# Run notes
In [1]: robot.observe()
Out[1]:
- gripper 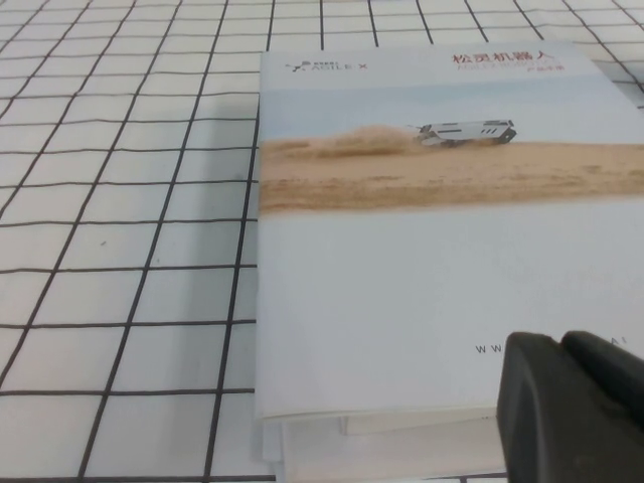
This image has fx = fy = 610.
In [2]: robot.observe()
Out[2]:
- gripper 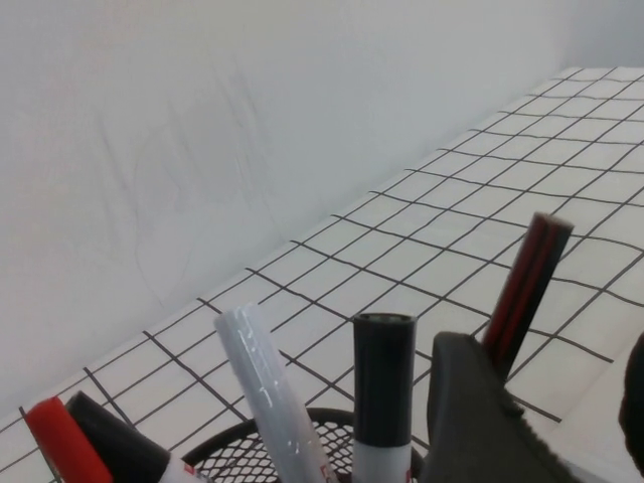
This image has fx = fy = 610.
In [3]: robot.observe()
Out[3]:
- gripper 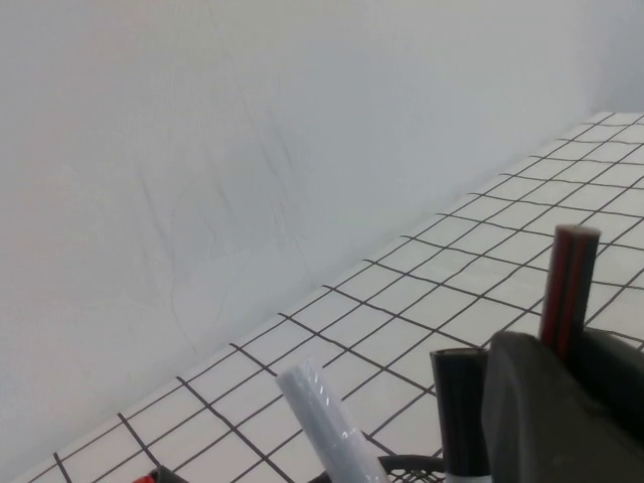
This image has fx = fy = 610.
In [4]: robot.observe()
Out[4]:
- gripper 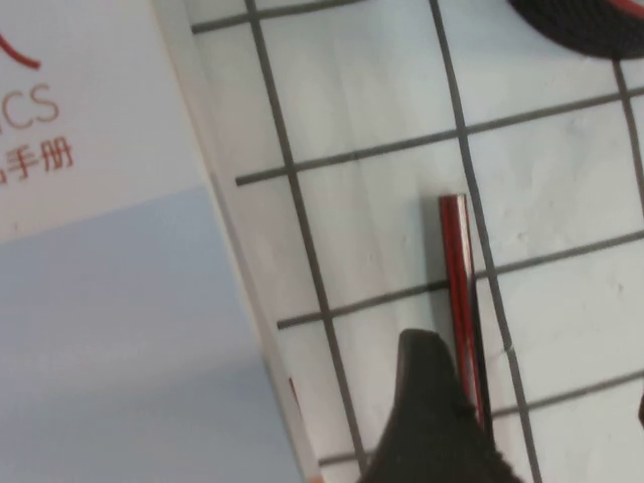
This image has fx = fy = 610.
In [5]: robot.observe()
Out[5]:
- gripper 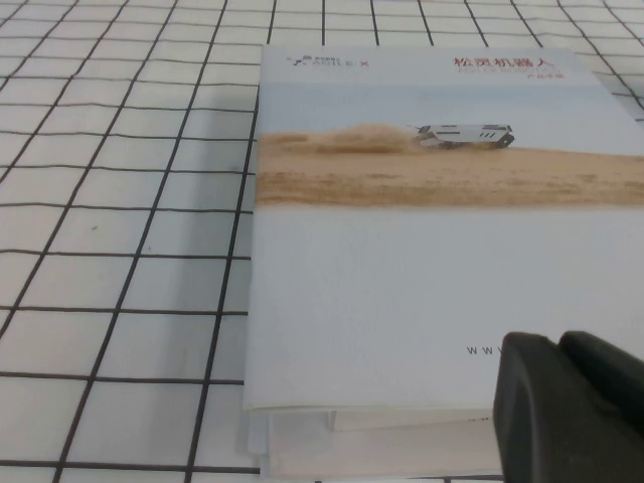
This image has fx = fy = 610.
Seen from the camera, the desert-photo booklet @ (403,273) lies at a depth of 0.25 m.
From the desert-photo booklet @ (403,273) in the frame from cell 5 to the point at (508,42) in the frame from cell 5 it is 0.39 m.
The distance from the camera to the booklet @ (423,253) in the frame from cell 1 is 0.26 m.
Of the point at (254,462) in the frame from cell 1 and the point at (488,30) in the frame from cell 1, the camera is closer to the point at (254,462) in the frame from cell 1.
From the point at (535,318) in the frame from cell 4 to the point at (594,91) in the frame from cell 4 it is 0.07 m.
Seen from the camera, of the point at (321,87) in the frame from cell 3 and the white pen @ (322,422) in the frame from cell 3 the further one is the point at (321,87) in the frame from cell 3.
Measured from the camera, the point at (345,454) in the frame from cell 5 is 0.24 m away.
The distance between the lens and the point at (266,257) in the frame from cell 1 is 0.26 m.
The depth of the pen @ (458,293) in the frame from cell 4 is 0.17 m.
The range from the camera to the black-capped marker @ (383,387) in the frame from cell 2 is 0.15 m.
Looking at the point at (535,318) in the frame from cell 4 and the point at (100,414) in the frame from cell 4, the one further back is the point at (535,318) in the frame from cell 4.
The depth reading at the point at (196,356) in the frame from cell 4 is 0.12 m.
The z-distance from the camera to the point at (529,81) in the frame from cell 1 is 0.37 m.
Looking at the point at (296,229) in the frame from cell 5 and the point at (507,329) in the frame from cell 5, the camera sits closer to the point at (507,329) in the frame from cell 5.
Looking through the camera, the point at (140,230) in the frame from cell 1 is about 0.36 m away.
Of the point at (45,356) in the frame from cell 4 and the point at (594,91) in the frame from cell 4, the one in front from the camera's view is the point at (45,356) in the frame from cell 4.
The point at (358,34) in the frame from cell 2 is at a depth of 0.53 m.
